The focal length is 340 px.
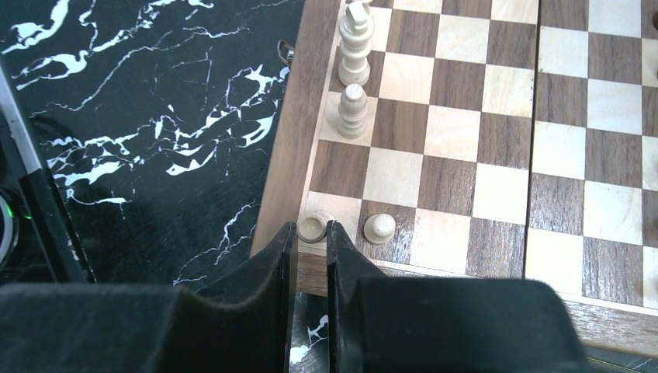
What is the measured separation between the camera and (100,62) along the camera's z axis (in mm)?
241

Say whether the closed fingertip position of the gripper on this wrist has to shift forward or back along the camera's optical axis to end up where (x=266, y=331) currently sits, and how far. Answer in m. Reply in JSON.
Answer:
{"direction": "back", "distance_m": 0.084}

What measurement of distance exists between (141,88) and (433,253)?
22.2 centimetres

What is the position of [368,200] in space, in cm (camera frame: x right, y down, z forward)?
(2.1, 0.6, 18.5)

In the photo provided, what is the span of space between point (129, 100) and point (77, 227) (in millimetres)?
91

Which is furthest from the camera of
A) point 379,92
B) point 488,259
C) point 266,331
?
point 379,92

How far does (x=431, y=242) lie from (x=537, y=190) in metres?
0.065

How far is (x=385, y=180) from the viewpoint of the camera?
7.36 inches

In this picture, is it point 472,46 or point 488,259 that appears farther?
point 472,46

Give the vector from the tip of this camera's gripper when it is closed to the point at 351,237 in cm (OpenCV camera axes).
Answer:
(1.9, 0.8, 3.2)

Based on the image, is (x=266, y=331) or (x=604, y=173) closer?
(x=266, y=331)

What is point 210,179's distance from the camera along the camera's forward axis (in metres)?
0.219

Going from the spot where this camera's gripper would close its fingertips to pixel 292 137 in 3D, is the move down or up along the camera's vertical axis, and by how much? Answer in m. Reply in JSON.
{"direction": "up", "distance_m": 0.048}

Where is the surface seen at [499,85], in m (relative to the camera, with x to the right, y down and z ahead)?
(0.099, -0.060, 0.194)

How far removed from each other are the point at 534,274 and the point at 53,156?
30.8cm

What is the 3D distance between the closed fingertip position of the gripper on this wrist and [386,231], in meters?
0.043

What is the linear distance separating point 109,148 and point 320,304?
0.577 feet

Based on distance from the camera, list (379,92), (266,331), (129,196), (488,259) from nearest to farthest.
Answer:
(266,331) → (488,259) → (379,92) → (129,196)

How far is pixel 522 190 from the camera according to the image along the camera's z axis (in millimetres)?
181

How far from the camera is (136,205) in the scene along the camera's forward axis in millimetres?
218

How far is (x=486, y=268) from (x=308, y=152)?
4.48 inches

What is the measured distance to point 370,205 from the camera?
0.606ft

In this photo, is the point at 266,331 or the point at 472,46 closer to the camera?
the point at 266,331

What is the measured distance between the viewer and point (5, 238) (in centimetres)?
20.1

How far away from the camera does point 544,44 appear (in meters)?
0.198

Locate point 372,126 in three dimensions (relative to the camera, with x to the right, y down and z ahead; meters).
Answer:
(0.025, -0.037, 0.194)

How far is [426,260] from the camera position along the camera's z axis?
17.7 cm
